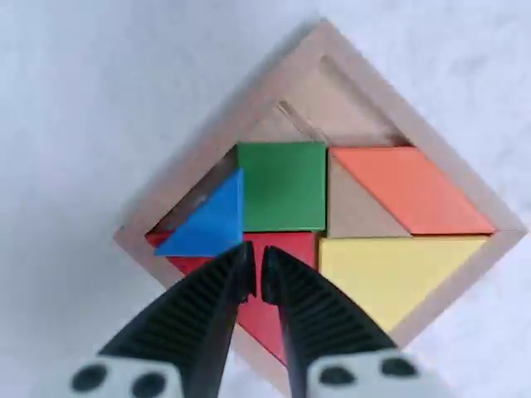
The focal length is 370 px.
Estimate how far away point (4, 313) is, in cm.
16.1
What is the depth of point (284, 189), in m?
0.145
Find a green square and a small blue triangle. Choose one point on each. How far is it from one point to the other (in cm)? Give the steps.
Green square: pixel (284, 173), depth: about 14.4 cm
Small blue triangle: pixel (212, 230), depth: about 14.6 cm
Difference in the image plane: about 3.6 cm
Depth difference = 14.6 - 14.4 = 0.2 cm
Distance = sqrt(difference in the image plane^2 + depth difference^2) = sqrt(3.6^2 + 0.2^2) = 3.6 cm
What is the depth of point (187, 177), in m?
0.146
